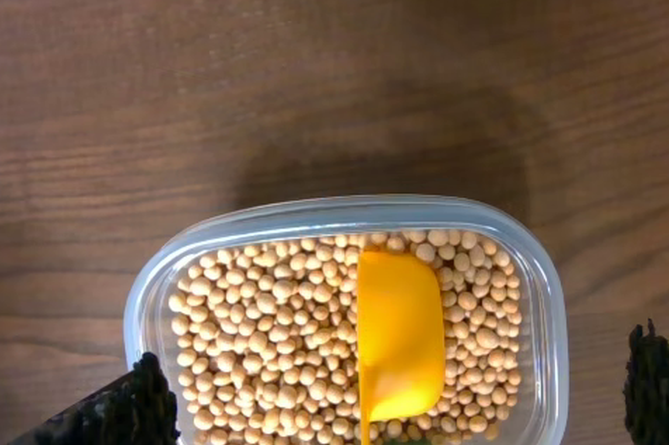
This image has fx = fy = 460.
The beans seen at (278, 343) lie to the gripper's left.
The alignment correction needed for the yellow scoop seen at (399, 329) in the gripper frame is 0.5cm to the right and 3.1cm down.
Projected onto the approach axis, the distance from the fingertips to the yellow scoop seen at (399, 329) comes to 6.3cm.
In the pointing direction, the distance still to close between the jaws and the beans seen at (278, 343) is 7.2cm.
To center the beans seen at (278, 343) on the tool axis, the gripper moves 4.2cm to the left and 4.6cm down.
